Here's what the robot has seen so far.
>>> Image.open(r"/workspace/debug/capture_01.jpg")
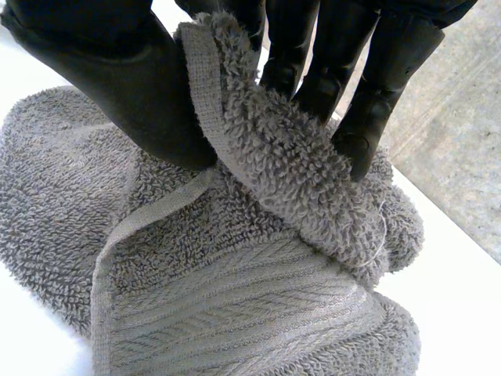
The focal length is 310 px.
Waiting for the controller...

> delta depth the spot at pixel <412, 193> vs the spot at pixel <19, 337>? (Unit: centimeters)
36.2 cm
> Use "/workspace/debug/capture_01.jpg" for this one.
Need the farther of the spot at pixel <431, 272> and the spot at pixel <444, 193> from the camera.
The spot at pixel <444, 193>
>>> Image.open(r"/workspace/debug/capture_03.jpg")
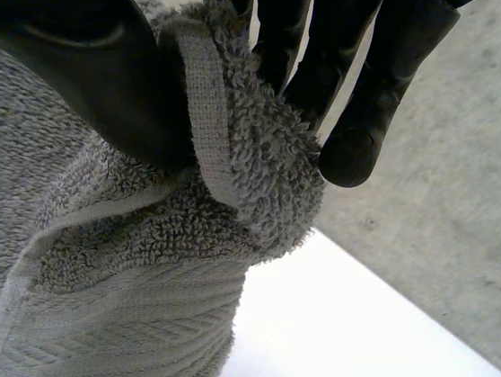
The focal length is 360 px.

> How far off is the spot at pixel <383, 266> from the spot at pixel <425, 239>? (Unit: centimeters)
9.1 cm
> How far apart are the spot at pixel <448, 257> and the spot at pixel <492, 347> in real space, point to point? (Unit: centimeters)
15.3 cm
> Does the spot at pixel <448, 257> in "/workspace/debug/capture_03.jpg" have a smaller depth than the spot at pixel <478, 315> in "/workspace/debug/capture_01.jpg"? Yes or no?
No
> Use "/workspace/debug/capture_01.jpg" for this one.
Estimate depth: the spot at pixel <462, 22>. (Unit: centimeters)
56.7 cm
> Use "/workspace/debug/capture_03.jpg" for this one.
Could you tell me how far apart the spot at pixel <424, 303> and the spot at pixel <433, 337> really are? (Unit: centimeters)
6.4 cm
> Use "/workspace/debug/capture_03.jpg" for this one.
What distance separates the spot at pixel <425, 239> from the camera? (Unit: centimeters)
62.5 cm
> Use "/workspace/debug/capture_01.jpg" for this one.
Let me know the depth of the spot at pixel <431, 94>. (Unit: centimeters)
60.6 cm
